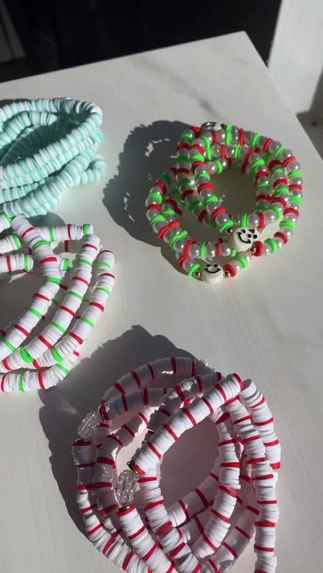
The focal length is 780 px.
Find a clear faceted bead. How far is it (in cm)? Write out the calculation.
Location: (126, 487)
Edges: (122, 506), (129, 469)
Size in pixels = √((129 - 122)² + (506 - 469)²) = 38 px
Actual size ≈ 1.1 cm
Depth = focal length × actual size / size in pixels = 780 × 1.1 / 38 = 22.6 cm
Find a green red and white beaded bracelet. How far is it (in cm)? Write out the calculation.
Location: (208, 206)
Edges: (174, 254), (278, 141)
Size in pixels = √((278 - 174)² + (254 - 141)²) = 154 px
Actual size ≈ 5.6 cm
Depth = focal length × actual size / size in pixels = 780 × 5.6 / 154 = 28.4 cm
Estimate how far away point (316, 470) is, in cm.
24.3
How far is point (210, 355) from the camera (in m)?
0.263
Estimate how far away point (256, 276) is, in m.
0.280
